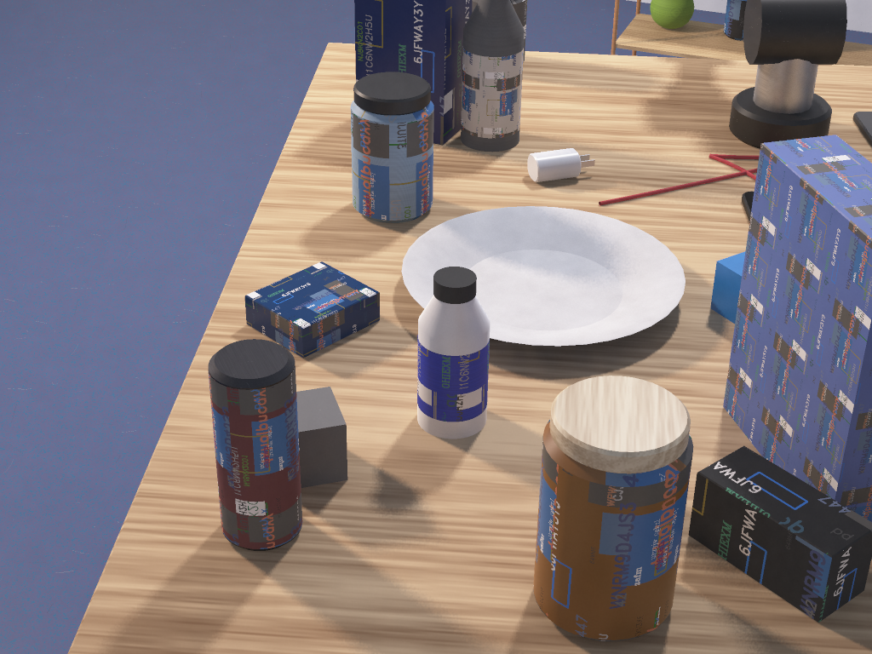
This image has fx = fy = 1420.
Query: How far back from the box located at 782,532 is the jar located at 392,146 along the optical axis?
A: 15.6 inches
B: 34.4 inches
Result: A: 15.6 inches
Query: How far back from the can located at 256,443 is the spot at pixel 382,105 along the optical axis?
A: 23.7 inches
B: 14.9 inches
C: 37.8 inches
Result: B: 14.9 inches
Query: How far back from the spot at pixel 610,431 is the bottle located at 453,358 along the optical axis?
A: 3.6 inches
B: 7.7 inches
Result: B: 7.7 inches
